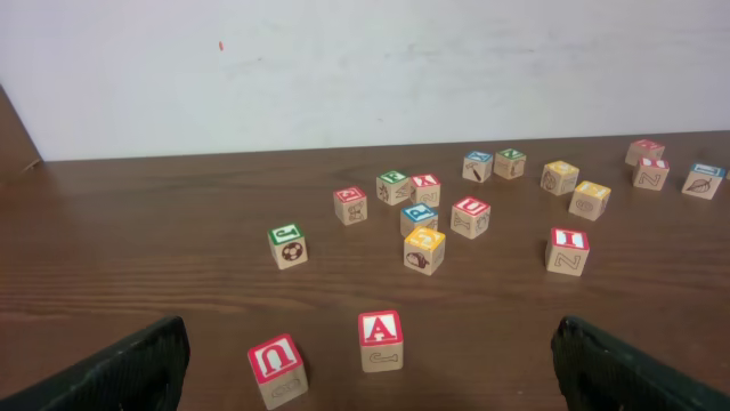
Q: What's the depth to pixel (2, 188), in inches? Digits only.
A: 21.8
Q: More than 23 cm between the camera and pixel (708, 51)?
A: yep
